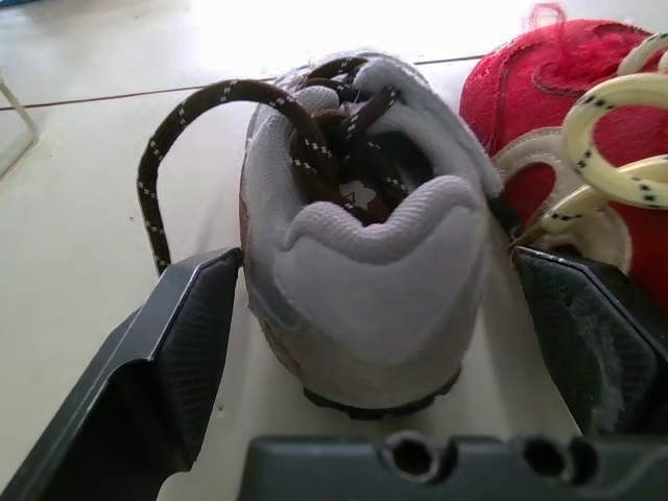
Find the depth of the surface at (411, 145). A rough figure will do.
about 9 cm
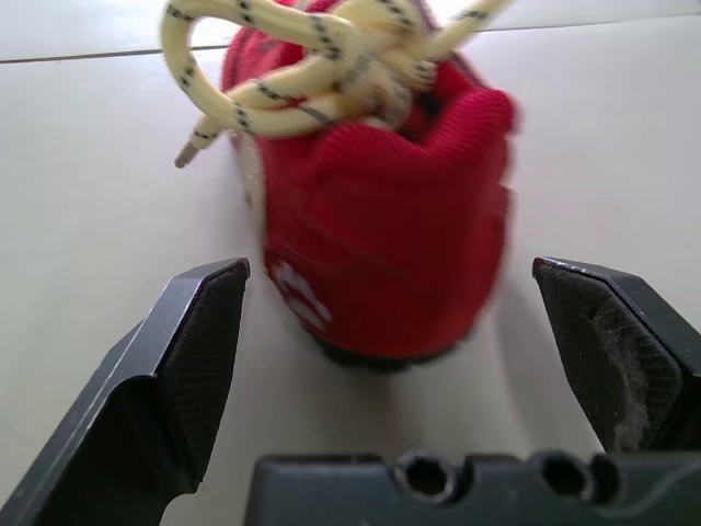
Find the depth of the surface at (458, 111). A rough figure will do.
about 8 cm
